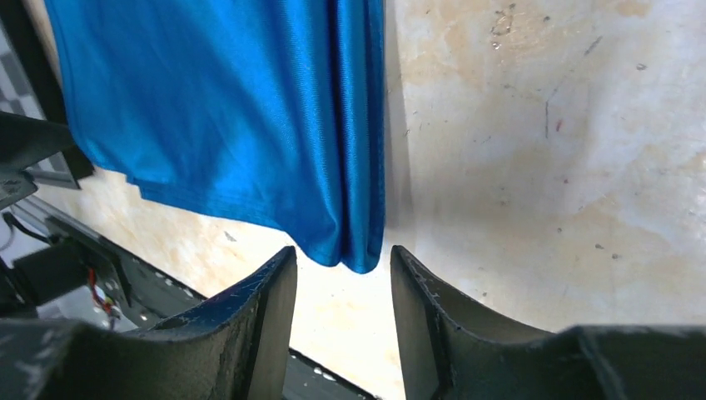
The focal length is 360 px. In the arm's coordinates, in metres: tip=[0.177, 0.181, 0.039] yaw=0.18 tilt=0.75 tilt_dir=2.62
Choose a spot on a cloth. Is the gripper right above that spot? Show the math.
Cloth: at (224, 95)
Spot straight below the gripper: (363, 237)
Offset right in the picture ≈ -0.092 m
Offset up in the picture ≈ 0.053 m
Picture right, in the arm's axes = (cos(yaw), sin(yaw)) = (cos(0.18), sin(0.18)) = (0.984, 0.179)
Picture up, in the arm's axes = (-sin(yaw), cos(yaw)) = (-0.179, 0.984)
Move = offset right * picture right + offset up * picture up = -0.092 * (0.984, 0.179) + 0.053 * (-0.179, 0.984) = (-0.100, 0.036) m
New position = tip + move = (0.177, 0.181) + (-0.100, 0.036) = (0.077, 0.217) m
Distance to move = sqrt((-0.100)^2 + 0.036^2) = 0.106 m
Lined up (within 0.02 m)? 0.106 >= 0.02, so no
